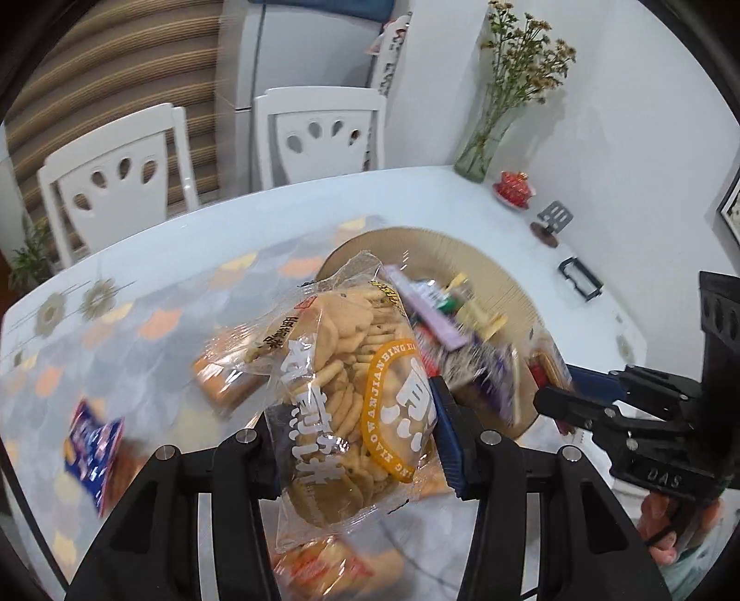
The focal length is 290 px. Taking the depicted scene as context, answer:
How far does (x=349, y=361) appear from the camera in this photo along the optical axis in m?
0.08

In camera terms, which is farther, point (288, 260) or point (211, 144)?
point (211, 144)

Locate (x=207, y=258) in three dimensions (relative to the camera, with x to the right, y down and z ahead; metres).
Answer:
(-0.225, -0.072, 0.353)

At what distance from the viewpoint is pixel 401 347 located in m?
0.09

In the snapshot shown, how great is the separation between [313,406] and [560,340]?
1.586ft

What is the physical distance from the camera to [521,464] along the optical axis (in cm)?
5.8

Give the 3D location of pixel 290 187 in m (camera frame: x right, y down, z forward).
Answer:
(-0.147, -0.235, 0.496)

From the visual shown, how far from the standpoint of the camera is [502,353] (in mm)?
275

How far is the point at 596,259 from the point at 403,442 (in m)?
0.82

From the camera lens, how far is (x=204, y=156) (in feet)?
4.07

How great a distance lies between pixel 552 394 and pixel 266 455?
14.9cm

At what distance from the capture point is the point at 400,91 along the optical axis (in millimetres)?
656

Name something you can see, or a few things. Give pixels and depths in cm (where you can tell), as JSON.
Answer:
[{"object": "glass vase", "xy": [477, 153]}, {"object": "round tan plate", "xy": [504, 268]}, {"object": "red dish", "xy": [514, 187], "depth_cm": 61.1}]

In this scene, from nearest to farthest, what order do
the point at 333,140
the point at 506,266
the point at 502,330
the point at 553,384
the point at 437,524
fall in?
the point at 553,384 → the point at 437,524 → the point at 502,330 → the point at 506,266 → the point at 333,140

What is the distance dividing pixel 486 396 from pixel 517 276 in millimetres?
333

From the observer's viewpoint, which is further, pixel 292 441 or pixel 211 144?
pixel 211 144

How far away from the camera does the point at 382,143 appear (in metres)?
0.71

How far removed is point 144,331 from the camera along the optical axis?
252mm
